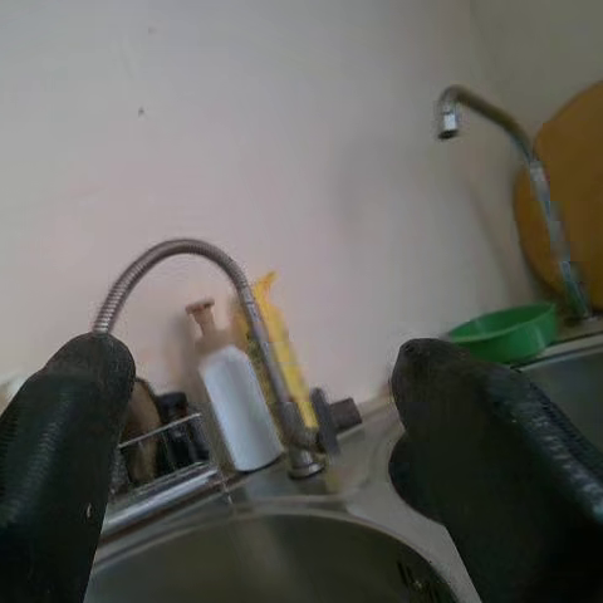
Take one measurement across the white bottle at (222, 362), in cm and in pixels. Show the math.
True span ≈ 18.8 cm
Endpoints: (200, 302), (261, 467)
Span in the image = sqrt((261 - 200)^2 + (467 - 302)^2) = 176 px
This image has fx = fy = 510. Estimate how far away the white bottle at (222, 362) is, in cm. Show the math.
Depth = focal length * true span / span in the image = 510 * 18.8 / 176 = 54.5 cm
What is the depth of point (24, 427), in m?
0.065
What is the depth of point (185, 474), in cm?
52.0
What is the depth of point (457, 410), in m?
0.078
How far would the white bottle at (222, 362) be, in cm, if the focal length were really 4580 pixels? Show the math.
Depth = focal length * true span / span in the image = 4580 * 18.8 / 176 = 489.2 cm
